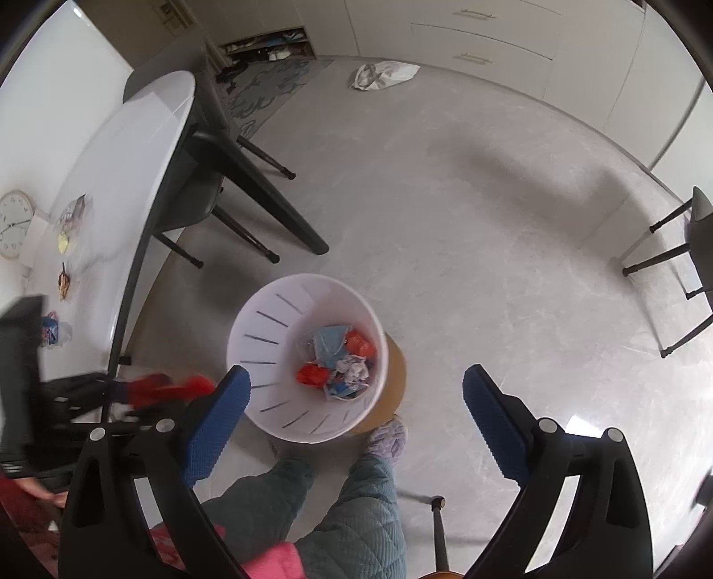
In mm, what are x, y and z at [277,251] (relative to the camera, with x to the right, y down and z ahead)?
(-306, -167, 1048)

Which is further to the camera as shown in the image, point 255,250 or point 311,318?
point 255,250

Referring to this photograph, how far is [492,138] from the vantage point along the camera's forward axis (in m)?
0.979

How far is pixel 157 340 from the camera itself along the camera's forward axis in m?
1.095

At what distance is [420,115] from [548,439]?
4.603 feet

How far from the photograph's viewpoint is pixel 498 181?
917 mm

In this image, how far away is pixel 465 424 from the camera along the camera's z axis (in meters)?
0.729

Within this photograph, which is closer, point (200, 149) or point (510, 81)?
point (200, 149)

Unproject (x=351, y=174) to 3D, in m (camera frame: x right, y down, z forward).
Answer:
(-0.012, -0.500, 1.072)

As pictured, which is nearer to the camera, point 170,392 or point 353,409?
point 170,392

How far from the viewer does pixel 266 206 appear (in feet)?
2.160

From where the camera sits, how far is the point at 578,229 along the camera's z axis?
31.12 inches

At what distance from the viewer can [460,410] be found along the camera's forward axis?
74.5 centimetres

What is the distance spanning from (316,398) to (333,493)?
52.5 cm

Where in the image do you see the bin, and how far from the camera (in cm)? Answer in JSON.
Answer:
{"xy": [268, 325], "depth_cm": 46.6}

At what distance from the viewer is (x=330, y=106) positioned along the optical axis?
1.251m

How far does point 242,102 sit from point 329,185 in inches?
49.48

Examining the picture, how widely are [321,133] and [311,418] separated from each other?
4.172 ft
